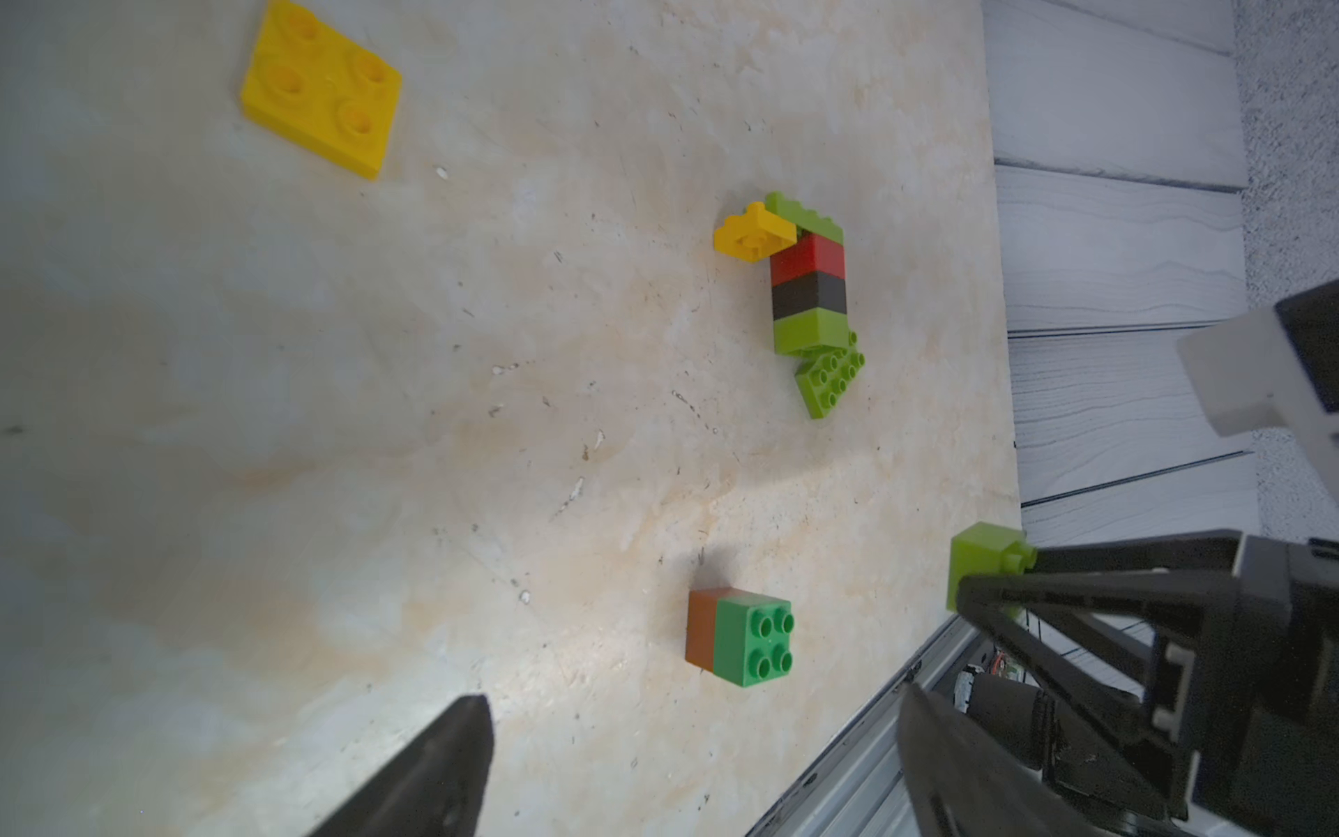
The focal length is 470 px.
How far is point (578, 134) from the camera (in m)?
0.196
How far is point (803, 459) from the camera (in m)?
0.297
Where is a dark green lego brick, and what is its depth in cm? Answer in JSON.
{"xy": [755, 623], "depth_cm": 20.3}
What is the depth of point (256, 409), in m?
0.126
